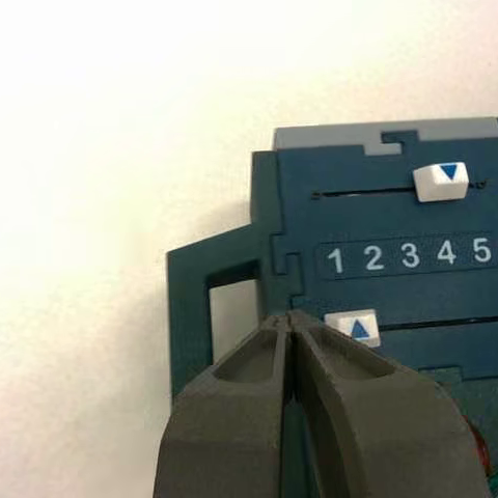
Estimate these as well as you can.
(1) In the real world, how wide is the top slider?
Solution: 19 mm
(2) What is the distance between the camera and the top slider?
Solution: 172 mm
